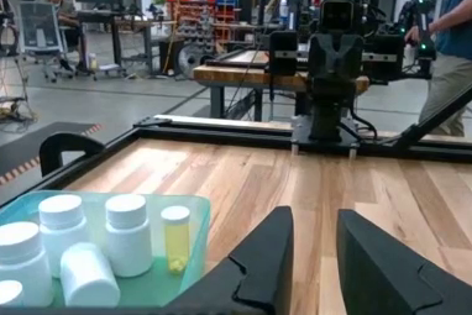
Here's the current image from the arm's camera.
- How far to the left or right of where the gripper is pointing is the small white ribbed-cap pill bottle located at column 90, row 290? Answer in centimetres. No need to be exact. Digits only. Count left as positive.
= 16
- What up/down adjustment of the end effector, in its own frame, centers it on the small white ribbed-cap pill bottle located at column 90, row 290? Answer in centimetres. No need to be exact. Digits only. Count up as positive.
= -15
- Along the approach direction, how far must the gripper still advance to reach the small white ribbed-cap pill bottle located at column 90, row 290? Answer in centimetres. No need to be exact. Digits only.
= 16
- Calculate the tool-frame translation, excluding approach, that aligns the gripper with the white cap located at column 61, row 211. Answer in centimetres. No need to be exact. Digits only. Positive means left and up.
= (21, -11)
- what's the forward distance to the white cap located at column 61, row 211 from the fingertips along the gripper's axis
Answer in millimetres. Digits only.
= 221
